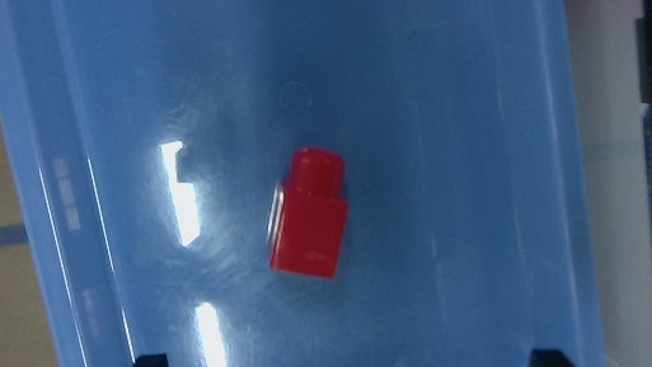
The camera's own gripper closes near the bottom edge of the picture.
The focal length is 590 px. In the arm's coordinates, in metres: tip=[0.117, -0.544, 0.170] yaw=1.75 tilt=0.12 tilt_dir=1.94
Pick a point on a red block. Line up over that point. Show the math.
Red block: pixel (309, 230)
Going straight down, the gripper lands at: (298, 253)
Error right in the image ~ 0.005 m
Error up in the image ~ 0.010 m
Image right, in the arm's axes = (cos(yaw), sin(yaw)) = (cos(1.75), sin(1.75)) = (-0.178, 0.984)
Image up, in the arm's axes = (-sin(yaw), cos(yaw)) = (-0.984, -0.178)
Move = error right * image right + error up * image up = 0.005 * (-0.178, 0.984) + 0.010 * (-0.984, -0.178) = (-0.011, 0.003) m
Goal = tip + move = (0.117, -0.544) + (-0.011, 0.003) = (0.106, -0.541) m
Distance to move = sqrt((-0.011)**2 + 0.003**2) = 0.011 m
Lined up before moving (within 0.02 m)? 0.011 < 0.02, so yes
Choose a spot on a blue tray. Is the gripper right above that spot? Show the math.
Blue tray: pixel (201, 12)
Going straight down, the gripper lands at: (298, 253)
Error right in the image ~ -0.042 m
Error up in the image ~ 0.115 m
Image right, in the arm's axes = (cos(yaw), sin(yaw)) = (cos(1.75), sin(1.75)) = (-0.178, 0.984)
Image up, in the arm's axes = (-sin(yaw), cos(yaw)) = (-0.984, -0.178)
Move = error right * image right + error up * image up = -0.042 * (-0.178, 0.984) + 0.115 * (-0.984, -0.178) = (-0.106, -0.062) m
Goal = tip + move = (0.117, -0.544) + (-0.106, -0.062) = (0.011, -0.606) m
Distance to move = sqrt((-0.106)**2 + (-0.062)**2) = 0.123 m
Lined up (within 0.02 m)? 0.123 >= 0.02, so no
